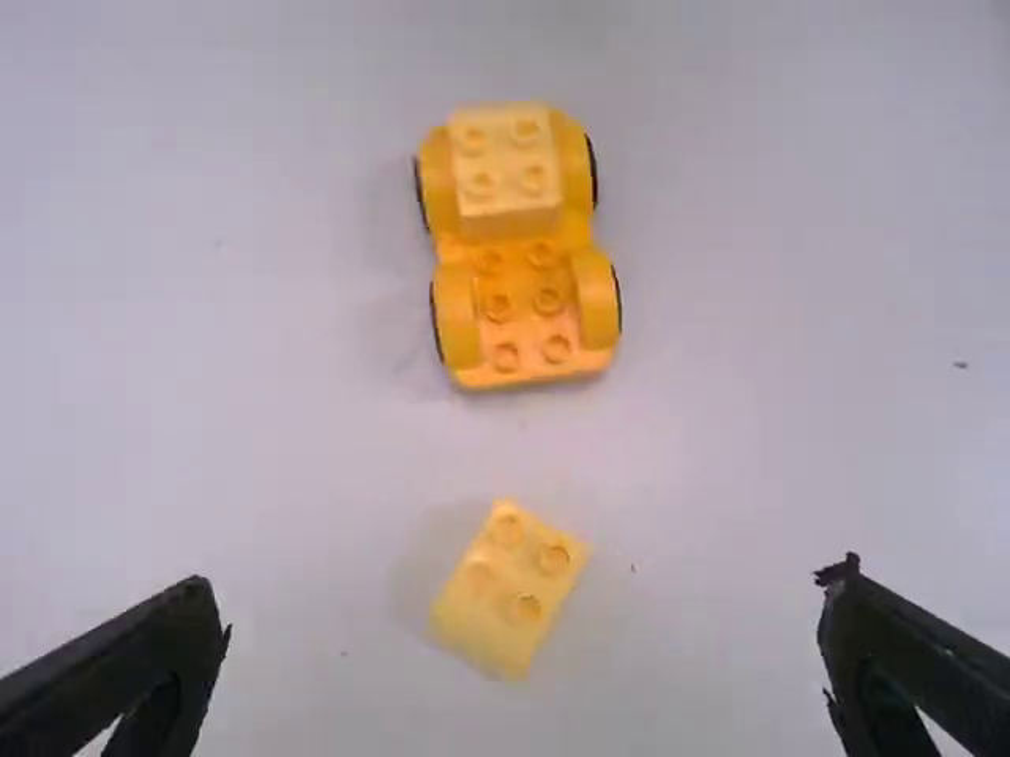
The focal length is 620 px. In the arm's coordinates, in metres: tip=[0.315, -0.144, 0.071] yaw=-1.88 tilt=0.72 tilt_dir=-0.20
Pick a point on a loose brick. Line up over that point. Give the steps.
Loose brick: pixel (508, 590)
Spot straight below the gripper: (550, 579)
Error right in the picture ≈ -0.012 m
Error up in the picture ≈ -0.003 m
Picture right, in the arm's axes = (cos(yaw), sin(yaw)) = (cos(-1.88), sin(-1.88)) = (-0.304, -0.953)
Picture up, in the arm's axes = (-sin(yaw), cos(yaw)) = (0.953, -0.304)
Move = error right * picture right + error up * picture up = -0.012 * (-0.304, -0.953) + (-0.003) * (0.953, -0.304) = (0.001, 0.012) m
Goal = tip + move = (0.315, -0.144) + (0.001, 0.012) = (0.316, -0.132) m
Length of the move = sqrt(0.001^2 + 0.012^2) = 0.012 m
Lined up before the move (within 0.02 m)? 0.012 < 0.02, so yes
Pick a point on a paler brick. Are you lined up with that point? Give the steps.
Paler brick: pixel (505, 166)
Spot straight below the gripper: (550, 579)
Error right in the picture ≈ -0.010 m
Error up in the picture ≈ 0.124 m
Picture right, in the arm's axes = (cos(yaw), sin(yaw)) = (cos(-1.88), sin(-1.88)) = (-0.304, -0.953)
Picture up, in the arm's axes = (-sin(yaw), cos(yaw)) = (0.953, -0.304)
Move = error right * picture right + error up * picture up = -0.010 * (-0.304, -0.953) + 0.124 * (0.953, -0.304) = (0.121, -0.028) m
Goal = tip + move = (0.315, -0.144) + (0.121, -0.028) = (0.436, -0.172) m
Length of the move = sqrt(0.121^2 + (-0.028)^2) = 0.124 m
Lined up (within 0.02 m)? 0.124 >= 0.02, so no
